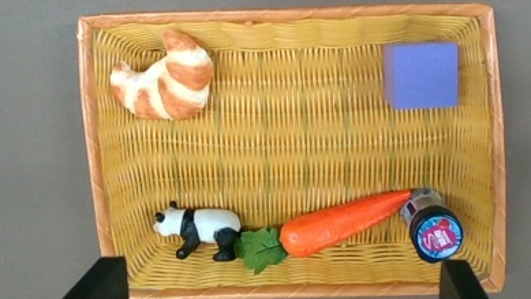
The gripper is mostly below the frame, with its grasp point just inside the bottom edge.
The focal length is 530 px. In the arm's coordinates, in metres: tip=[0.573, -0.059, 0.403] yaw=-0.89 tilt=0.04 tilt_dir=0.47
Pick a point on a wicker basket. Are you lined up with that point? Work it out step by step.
Wicker basket: pixel (299, 133)
Spot straight below the gripper: (305, 129)
Offset right in the image ~ -0.005 m
Offset up in the image ~ -0.003 m
Image right, in the arm's axes = (cos(yaw), sin(yaw)) = (cos(-0.89), sin(-0.89)) = (0.629, -0.777)
Image up, in the arm's axes = (-sin(yaw), cos(yaw)) = (0.777, 0.629)
Move = offset right * image right + offset up * image up = -0.005 * (0.629, -0.777) + (-0.003) * (0.777, 0.629) = (-0.005, 0.002) m
Goal = tip + move = (0.573, -0.059) + (-0.005, 0.002) = (0.568, -0.057) m
Distance to move = sqrt((-0.005)**2 + 0.002**2) = 0.005 m
Lined up (within 0.02 m)? 0.005 < 0.02, so yes
